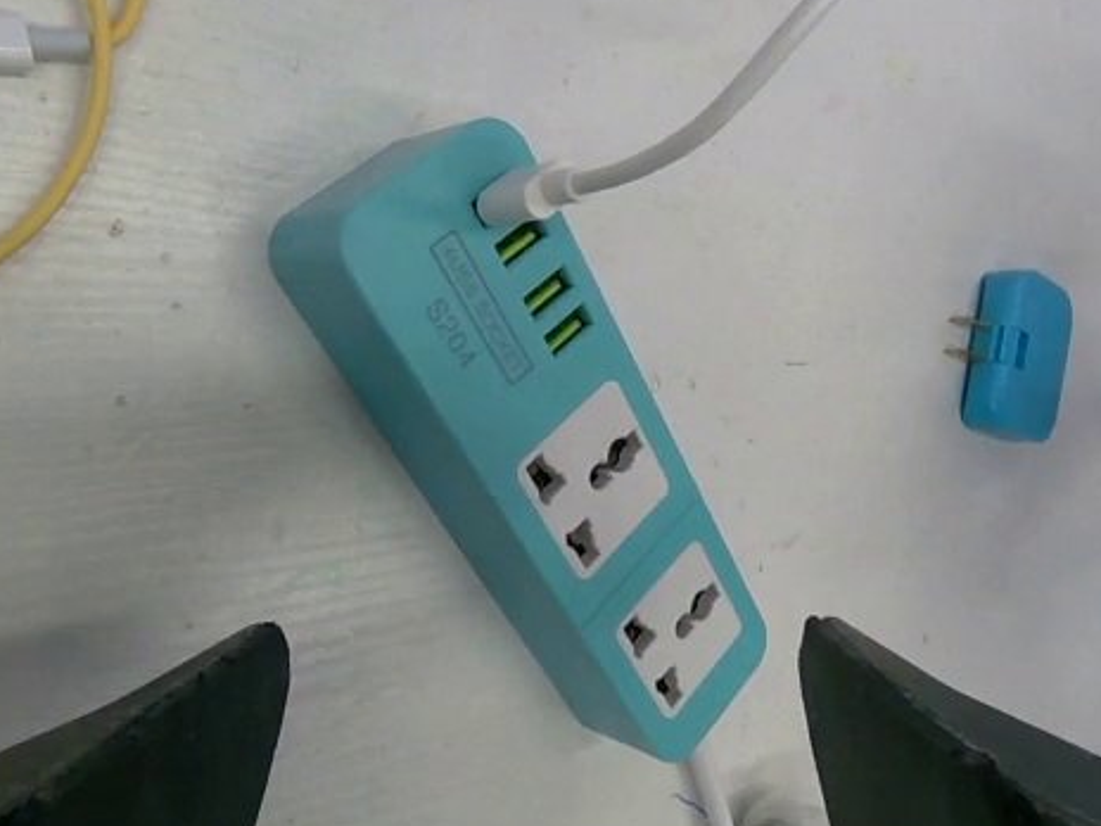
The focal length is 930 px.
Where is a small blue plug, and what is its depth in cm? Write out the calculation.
Position in the image: (1021, 323)
Endpoints: (995, 438), (1020, 271)
Apparent size = sqrt((1020 - 995)**2 + (438 - 271)**2) = 169 px
Real size ~ 6.5 cm
Distance = focal length * real size / apparent size = 930 * 6.5 / 169 = 35.8 cm
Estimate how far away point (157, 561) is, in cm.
17.8
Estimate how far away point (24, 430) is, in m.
0.16
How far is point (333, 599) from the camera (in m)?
0.20
